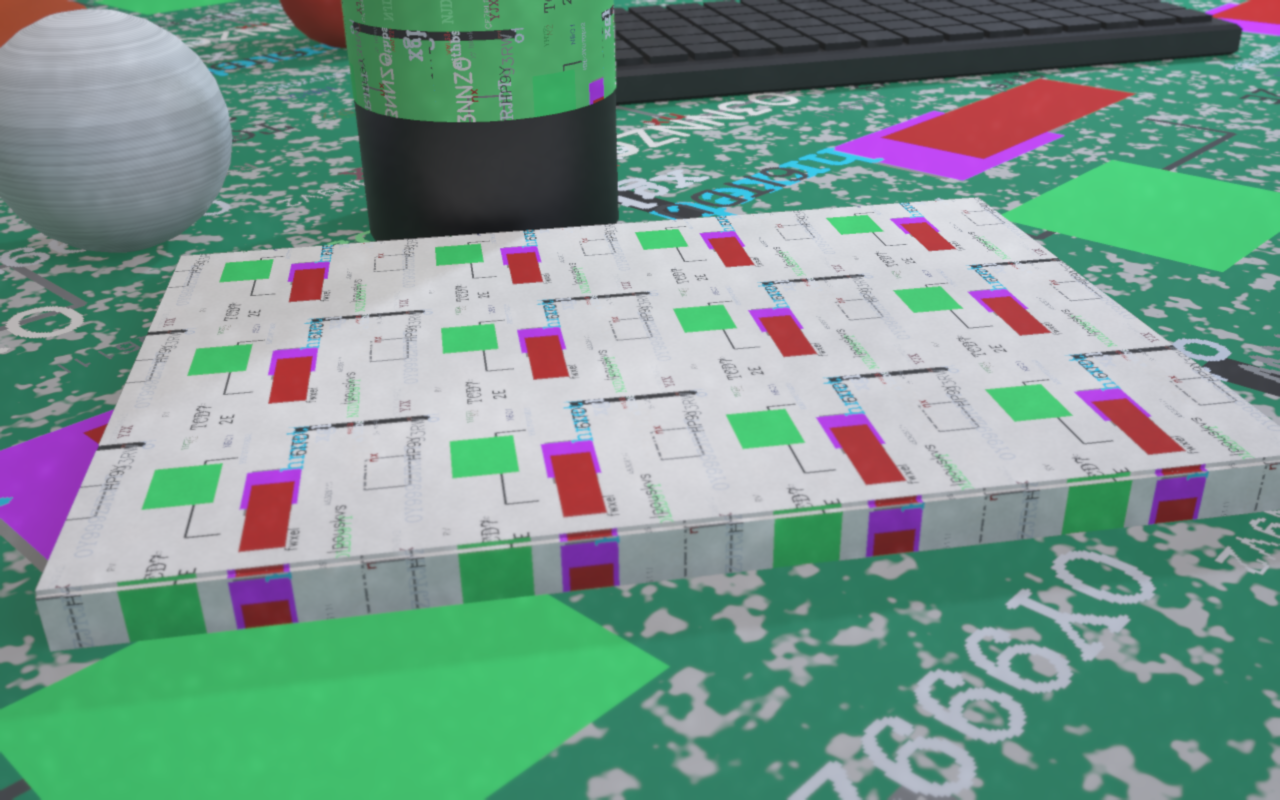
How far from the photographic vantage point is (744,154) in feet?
1.442

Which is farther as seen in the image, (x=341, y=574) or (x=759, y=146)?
(x=759, y=146)

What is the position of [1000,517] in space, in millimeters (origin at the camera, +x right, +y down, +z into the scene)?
(64, 21, 220)

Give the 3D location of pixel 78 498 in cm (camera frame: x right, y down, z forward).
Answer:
(-9.9, 1.7, 22.0)

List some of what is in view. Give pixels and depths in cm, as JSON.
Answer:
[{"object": "book", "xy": [624, 417], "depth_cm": 24.3}, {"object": "keyboard", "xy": [890, 42], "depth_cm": 52.9}]

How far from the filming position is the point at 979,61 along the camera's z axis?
0.533 m

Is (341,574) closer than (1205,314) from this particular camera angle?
Yes

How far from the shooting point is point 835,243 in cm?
32.7

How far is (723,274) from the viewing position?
30.9 cm

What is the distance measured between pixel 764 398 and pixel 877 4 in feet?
1.342

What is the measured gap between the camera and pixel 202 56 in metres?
0.601

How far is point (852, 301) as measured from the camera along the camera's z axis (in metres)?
0.292

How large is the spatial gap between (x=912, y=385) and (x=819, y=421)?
25mm

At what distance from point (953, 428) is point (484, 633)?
0.097 metres

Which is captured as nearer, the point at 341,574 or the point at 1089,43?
the point at 341,574

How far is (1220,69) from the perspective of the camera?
542mm

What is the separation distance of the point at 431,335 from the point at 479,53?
0.087 m

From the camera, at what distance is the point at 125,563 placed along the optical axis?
202mm
